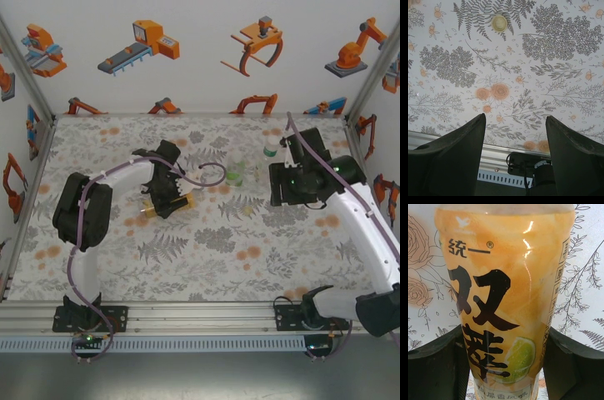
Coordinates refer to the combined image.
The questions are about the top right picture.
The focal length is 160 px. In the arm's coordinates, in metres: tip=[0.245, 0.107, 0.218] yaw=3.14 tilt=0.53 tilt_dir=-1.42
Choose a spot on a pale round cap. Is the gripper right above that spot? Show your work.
Pale round cap: at (499, 22)
Going straight down, the gripper lands at: (526, 74)
Gap right in the image ≈ -0.054 m
Gap up in the image ≈ 0.101 m
Image right, in the arm's axes = (cos(yaw), sin(yaw)) = (cos(3.14), sin(3.14)) = (-1.000, 0.002)
Image up, in the arm's axes = (-sin(yaw), cos(yaw)) = (-0.002, -1.000)
Move = gap right × image right + gap up × image up = -0.054 × (-1.000, 0.002) + 0.101 × (-0.002, -1.000) = (0.054, -0.101) m
New position = tip + move = (0.245, 0.107) + (0.054, -0.101) = (0.299, 0.006) m
Length of the move = √(0.054² + (-0.101)²) = 0.115 m
Lined up (within 0.02 m)? 0.115 ≥ 0.02, so no
